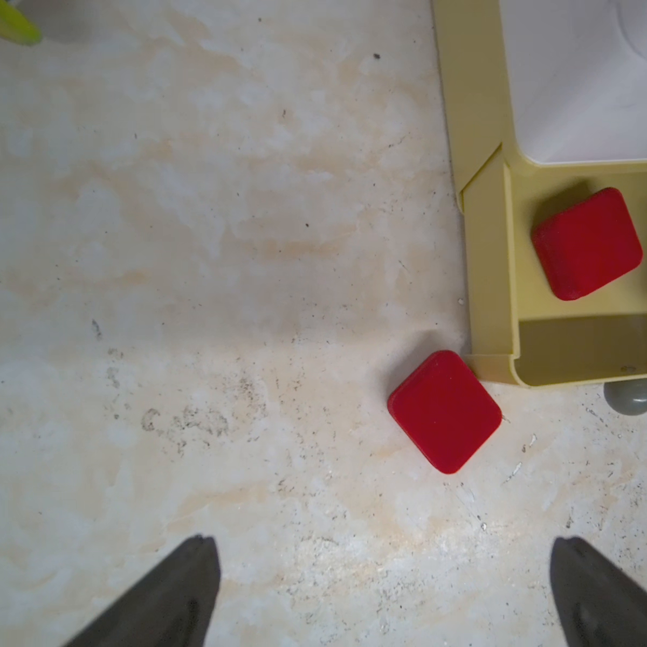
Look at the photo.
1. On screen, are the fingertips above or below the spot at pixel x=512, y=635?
Above
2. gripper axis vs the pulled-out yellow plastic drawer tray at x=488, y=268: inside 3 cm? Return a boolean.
False
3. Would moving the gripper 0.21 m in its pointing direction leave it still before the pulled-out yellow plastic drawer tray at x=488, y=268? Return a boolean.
False
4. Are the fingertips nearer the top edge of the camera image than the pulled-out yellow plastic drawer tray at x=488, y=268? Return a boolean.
False
